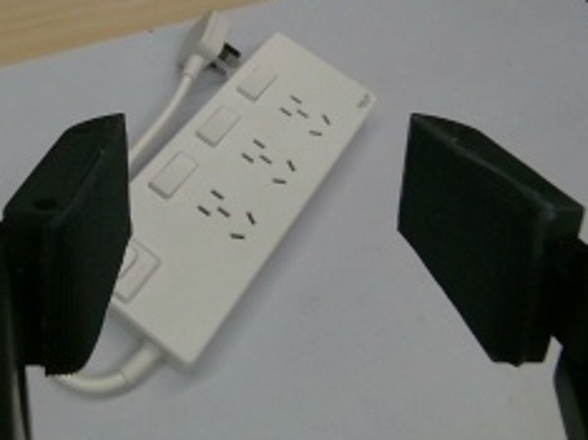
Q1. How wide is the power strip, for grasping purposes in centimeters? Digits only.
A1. 8.5

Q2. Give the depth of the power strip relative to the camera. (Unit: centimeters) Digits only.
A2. 31.8

